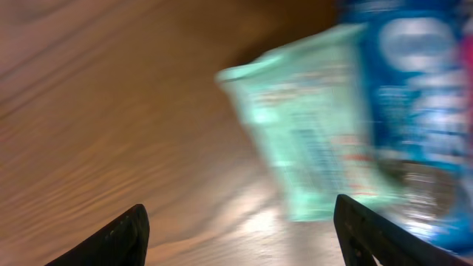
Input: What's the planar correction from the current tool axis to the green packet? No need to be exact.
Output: 4 cm right, then 3 cm up
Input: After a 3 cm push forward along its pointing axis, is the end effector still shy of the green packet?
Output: yes
